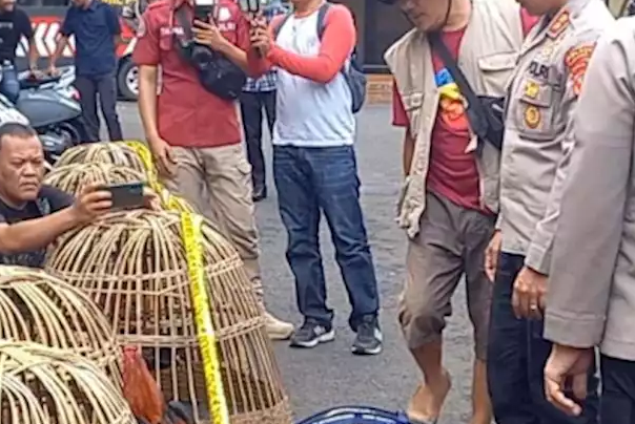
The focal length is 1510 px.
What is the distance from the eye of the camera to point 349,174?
6895mm

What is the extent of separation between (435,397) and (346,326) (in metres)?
2.08

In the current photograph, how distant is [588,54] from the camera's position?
157 inches

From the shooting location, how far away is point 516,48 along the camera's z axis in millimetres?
5108

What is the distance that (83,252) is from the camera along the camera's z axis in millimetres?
4919

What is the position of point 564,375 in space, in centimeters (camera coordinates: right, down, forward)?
(52, 35, 321)

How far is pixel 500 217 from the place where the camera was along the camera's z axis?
4416mm

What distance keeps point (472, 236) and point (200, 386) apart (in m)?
1.06

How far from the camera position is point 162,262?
16.0ft

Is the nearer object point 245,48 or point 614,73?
point 614,73

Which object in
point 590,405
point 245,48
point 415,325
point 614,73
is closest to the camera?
point 614,73

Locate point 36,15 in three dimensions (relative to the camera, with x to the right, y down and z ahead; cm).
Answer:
(-421, -295, 2250)

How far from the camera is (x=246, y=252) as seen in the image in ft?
22.1

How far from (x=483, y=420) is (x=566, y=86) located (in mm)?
1459

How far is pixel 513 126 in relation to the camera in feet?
14.1

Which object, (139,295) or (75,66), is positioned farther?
(75,66)

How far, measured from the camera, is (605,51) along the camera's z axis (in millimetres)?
3083

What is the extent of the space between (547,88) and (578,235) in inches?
43.9

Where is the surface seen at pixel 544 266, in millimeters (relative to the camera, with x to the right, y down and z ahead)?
(526, 126, 3519)

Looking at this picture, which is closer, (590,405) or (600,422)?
(600,422)

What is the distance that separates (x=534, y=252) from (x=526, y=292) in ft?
0.32

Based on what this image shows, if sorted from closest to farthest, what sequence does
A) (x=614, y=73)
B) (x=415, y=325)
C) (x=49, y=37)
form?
1. (x=614, y=73)
2. (x=415, y=325)
3. (x=49, y=37)

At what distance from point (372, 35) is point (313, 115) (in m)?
20.0
